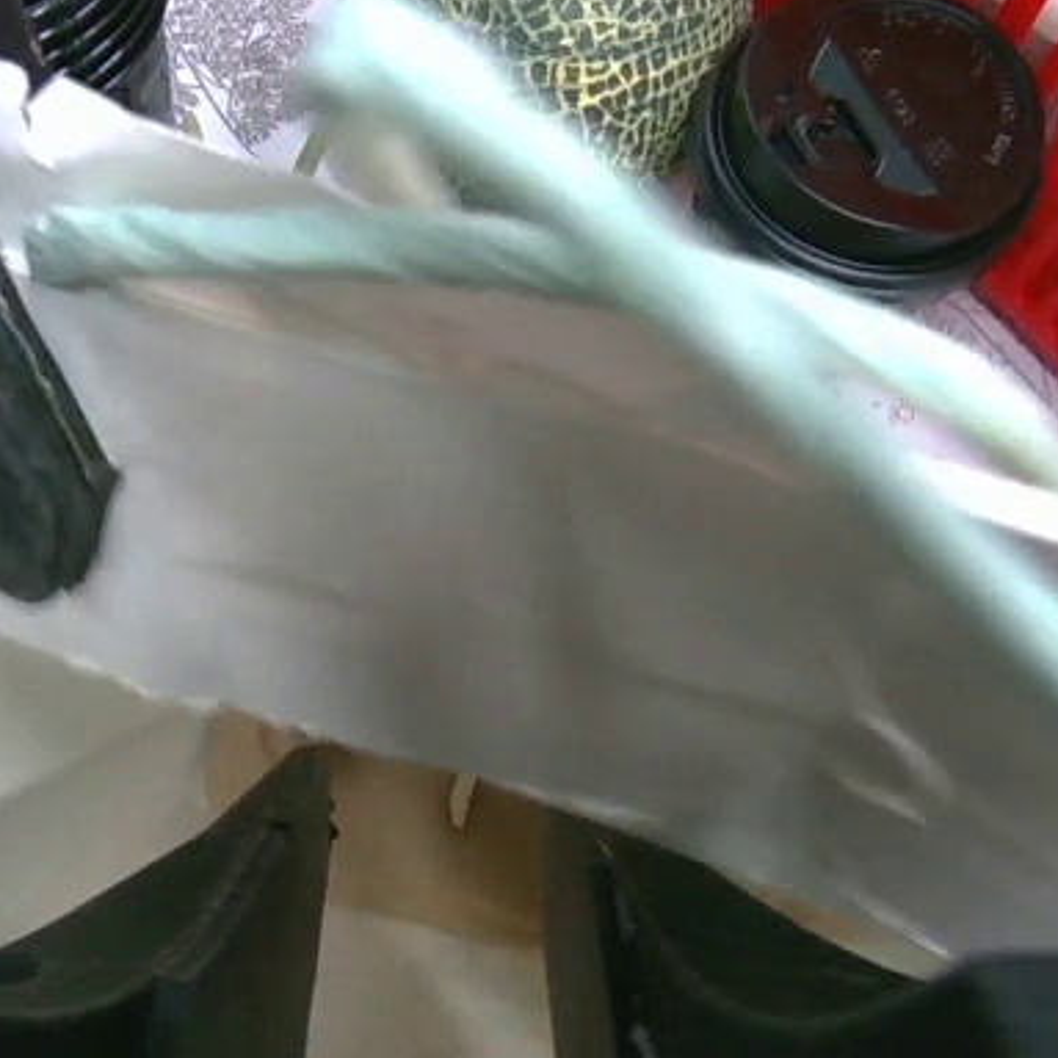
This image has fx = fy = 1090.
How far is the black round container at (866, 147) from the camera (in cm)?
27.1
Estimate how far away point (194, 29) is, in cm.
39.1
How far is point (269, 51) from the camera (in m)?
0.39
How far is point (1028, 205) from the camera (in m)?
0.27
